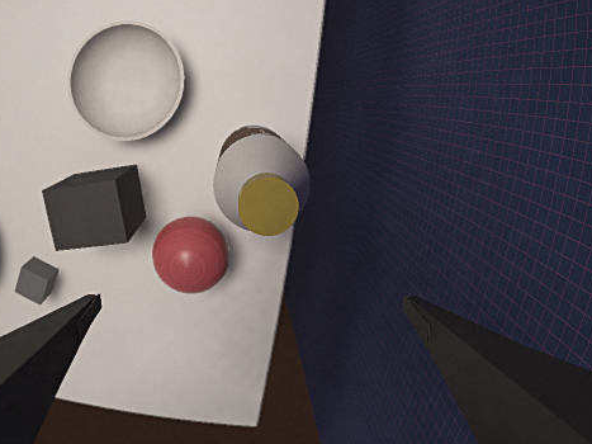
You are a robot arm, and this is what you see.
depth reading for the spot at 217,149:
37.9 centimeters
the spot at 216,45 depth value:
35.4 centimeters
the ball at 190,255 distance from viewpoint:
33.6 centimeters
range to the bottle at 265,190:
21.4 centimeters
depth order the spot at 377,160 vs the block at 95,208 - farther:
the spot at 377,160
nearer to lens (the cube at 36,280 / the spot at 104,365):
the cube at 36,280
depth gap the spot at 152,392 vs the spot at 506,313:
23.8 centimeters
